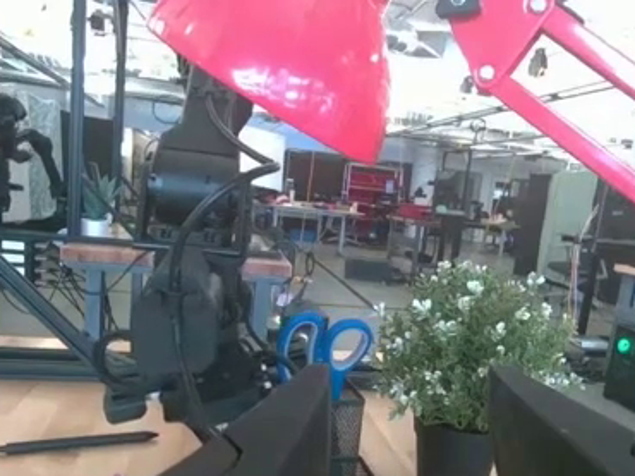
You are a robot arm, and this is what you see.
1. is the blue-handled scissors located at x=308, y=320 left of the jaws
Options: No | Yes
Yes
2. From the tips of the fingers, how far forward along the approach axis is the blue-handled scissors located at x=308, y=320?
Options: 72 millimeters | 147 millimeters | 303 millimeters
303 millimeters
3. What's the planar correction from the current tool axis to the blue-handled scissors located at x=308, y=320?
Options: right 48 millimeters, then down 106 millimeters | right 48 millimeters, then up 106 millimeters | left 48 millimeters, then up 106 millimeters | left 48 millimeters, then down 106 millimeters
left 48 millimeters, then down 106 millimeters
